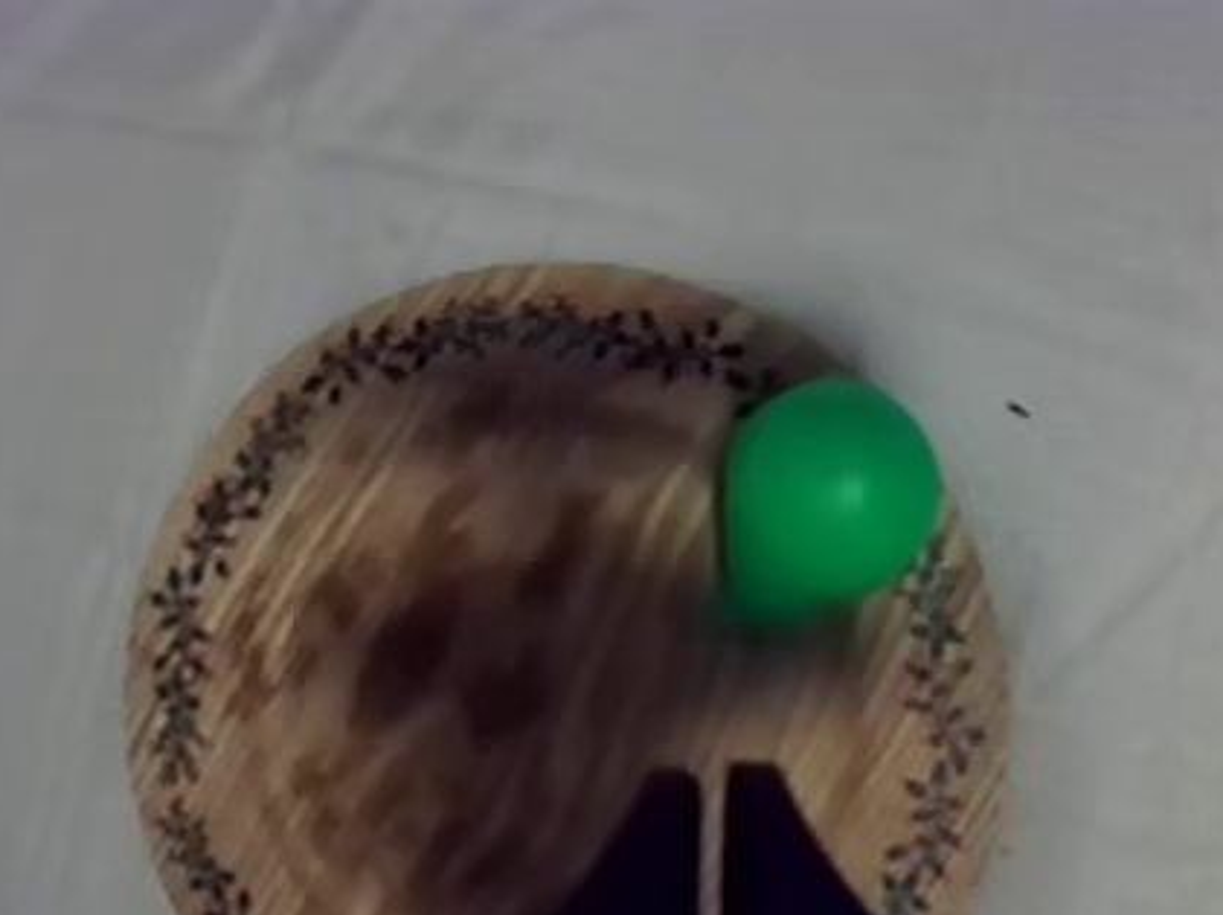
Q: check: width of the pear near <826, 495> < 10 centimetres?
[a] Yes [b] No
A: a
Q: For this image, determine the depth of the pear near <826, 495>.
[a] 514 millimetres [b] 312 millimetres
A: b
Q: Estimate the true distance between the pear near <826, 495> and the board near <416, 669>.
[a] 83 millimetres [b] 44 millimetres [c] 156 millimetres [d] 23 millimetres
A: c
